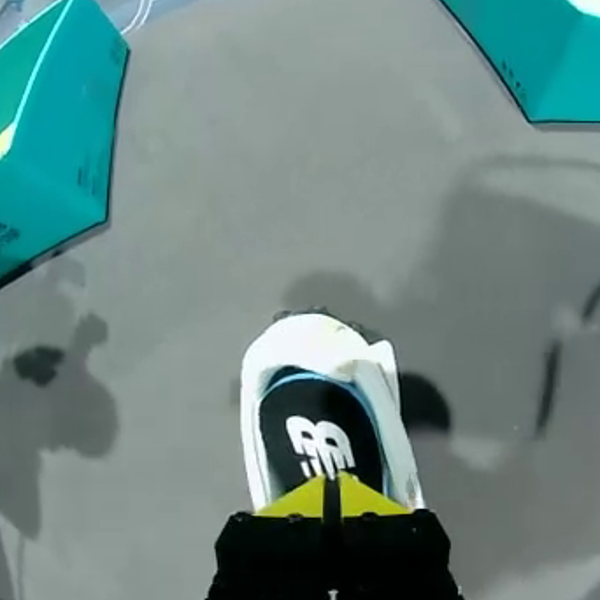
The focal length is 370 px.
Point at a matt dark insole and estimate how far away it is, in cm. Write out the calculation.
Position in the image: (318, 430)
Endpoints: (262, 435), (374, 429)
Apparent size = √((374 − 262)² + (435 − 429)²) = 112 px
Physical size ≈ 5.5 cm
Depth = focal length × physical size ÷ apparent size = 370 × 5.5 ÷ 112 = 18.2 cm
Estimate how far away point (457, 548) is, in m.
0.24
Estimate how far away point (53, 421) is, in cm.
28.4
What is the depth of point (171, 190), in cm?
29.4
